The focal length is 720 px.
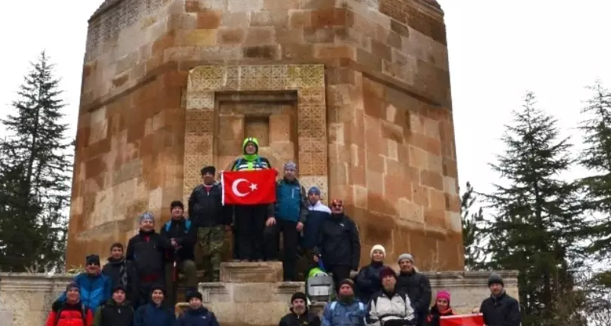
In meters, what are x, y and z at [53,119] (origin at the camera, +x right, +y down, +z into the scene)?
(-10.28, -1.77, 29.33)

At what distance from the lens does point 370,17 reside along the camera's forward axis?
1192cm

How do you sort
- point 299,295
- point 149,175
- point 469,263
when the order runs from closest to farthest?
point 299,295, point 149,175, point 469,263

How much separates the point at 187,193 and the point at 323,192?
200 cm

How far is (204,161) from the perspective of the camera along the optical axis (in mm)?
10752

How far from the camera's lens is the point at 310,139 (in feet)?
35.7

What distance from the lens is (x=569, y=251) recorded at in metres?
25.4

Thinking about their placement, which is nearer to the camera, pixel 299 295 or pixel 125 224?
pixel 299 295

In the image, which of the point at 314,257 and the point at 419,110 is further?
the point at 419,110

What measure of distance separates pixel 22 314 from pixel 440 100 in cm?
757

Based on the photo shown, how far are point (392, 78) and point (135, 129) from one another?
13.9 ft

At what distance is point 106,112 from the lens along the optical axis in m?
12.2

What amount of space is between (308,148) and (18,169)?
64.1ft

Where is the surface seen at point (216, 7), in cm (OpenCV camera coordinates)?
(-143, -248, 1161)

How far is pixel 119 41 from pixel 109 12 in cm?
83

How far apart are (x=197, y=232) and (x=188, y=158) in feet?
7.14

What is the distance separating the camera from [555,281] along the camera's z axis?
78.3 ft

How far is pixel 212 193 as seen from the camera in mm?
8854

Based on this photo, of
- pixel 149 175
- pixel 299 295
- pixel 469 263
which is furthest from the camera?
pixel 469 263

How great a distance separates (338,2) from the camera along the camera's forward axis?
11580mm

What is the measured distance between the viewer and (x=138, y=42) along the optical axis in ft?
39.5

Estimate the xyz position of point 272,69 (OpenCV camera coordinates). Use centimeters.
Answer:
(-51, -145, 1126)

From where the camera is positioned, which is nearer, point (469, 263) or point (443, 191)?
point (443, 191)
